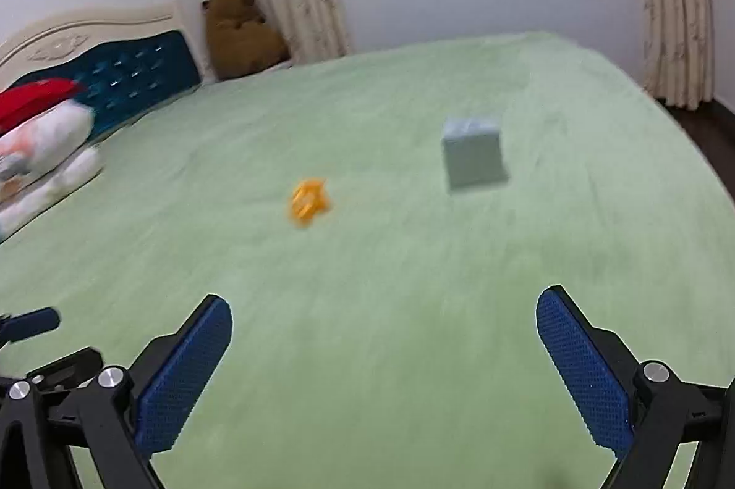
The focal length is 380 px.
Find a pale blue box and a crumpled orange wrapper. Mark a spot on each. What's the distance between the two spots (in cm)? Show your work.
Pale blue box: at (473, 150), depth ~ 39.8 cm
Crumpled orange wrapper: at (308, 199), depth ~ 42.9 cm
Difference in the image plane ~ 18.9 cm
Depth difference = 42.9 - 39.8 = 3.1 cm
Total distance = sqrt(difference in the image plane**2 + depth difference**2) = sqrt(18.9**2 + 3.1**2) = 19.2 cm
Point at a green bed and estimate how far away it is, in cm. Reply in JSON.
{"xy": [381, 286], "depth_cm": 28.6}
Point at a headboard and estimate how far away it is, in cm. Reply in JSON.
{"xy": [120, 70], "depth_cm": 151.7}
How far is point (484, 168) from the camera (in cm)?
40.3
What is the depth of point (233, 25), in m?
2.116
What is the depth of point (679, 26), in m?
1.462
